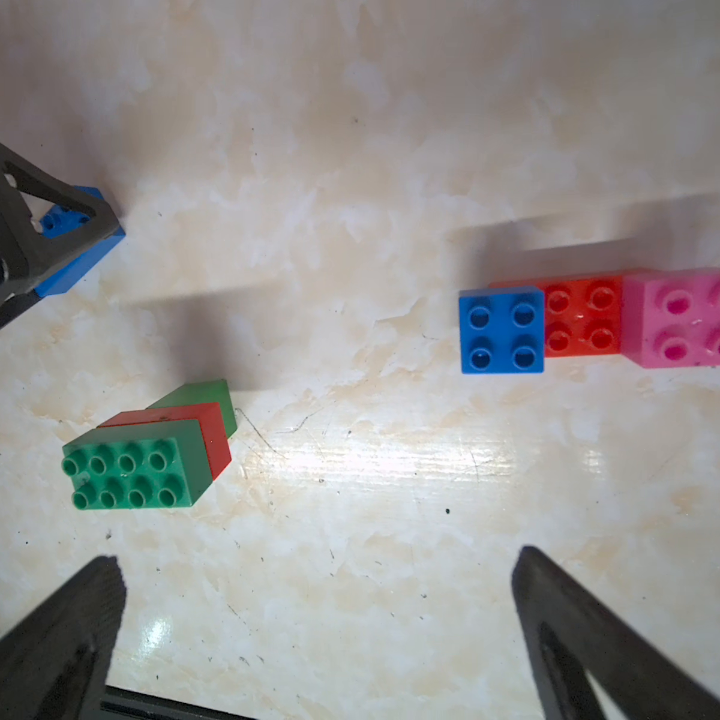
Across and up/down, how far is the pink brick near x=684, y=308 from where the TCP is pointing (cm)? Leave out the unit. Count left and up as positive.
(-13.2, 3.5)
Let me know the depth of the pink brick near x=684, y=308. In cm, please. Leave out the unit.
14.5
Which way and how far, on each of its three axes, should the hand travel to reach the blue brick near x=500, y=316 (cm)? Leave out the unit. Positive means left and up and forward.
(-7.4, 2.5, 9.1)
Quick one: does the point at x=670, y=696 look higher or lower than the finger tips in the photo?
lower
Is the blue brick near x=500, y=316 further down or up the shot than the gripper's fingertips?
up
